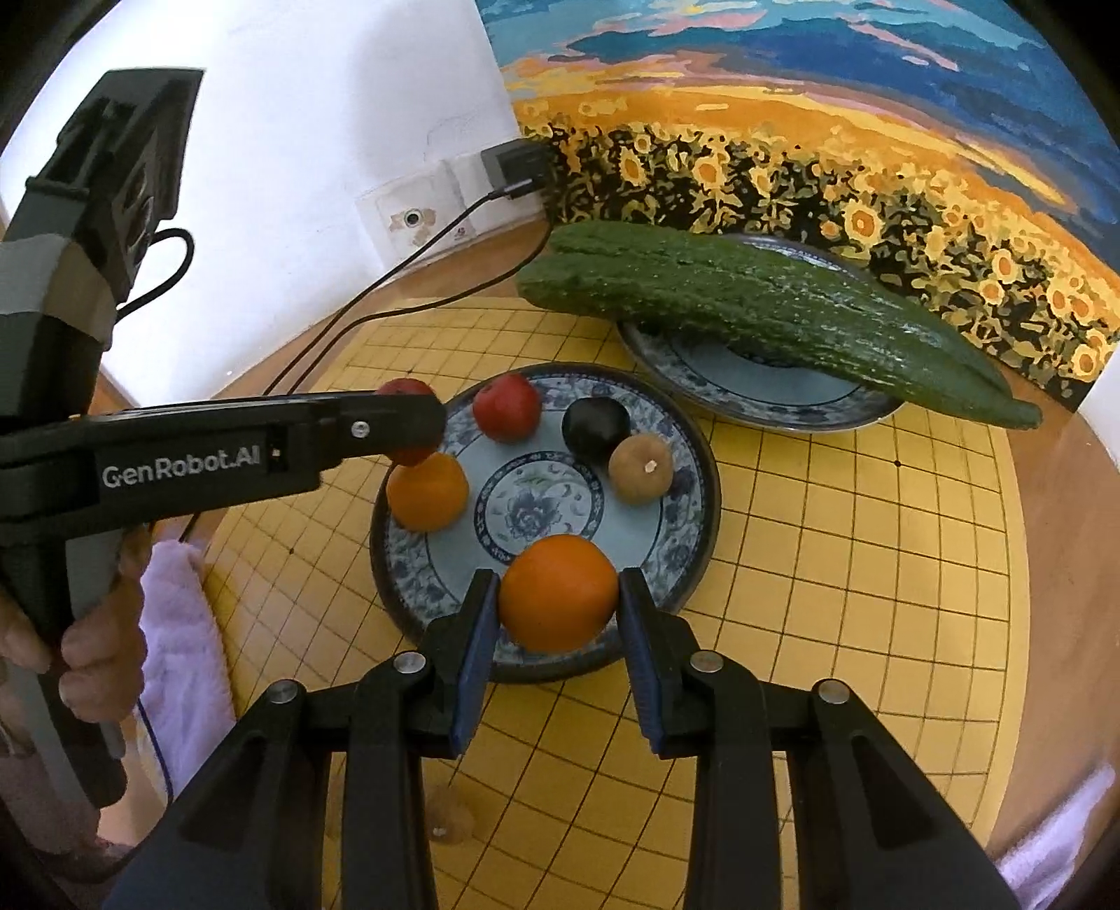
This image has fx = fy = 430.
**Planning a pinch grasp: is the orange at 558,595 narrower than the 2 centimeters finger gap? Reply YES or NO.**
NO.

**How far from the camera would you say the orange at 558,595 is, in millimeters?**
104 millimeters.

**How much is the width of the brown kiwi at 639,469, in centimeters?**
2.5 centimeters.

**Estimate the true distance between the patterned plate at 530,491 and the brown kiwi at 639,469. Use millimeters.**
53 millimeters.

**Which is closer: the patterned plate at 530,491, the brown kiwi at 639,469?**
The brown kiwi.

